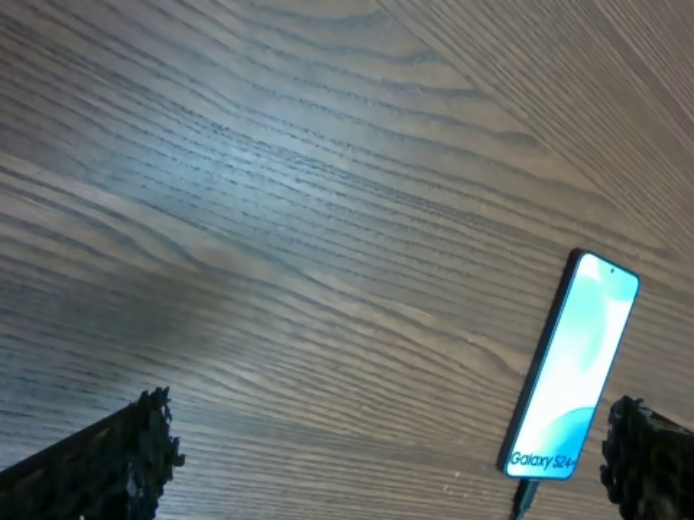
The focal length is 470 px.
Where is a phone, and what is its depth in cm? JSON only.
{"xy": [597, 293], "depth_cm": 31.5}
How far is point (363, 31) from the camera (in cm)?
20.8
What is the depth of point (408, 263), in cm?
24.3
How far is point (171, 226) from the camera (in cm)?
18.3
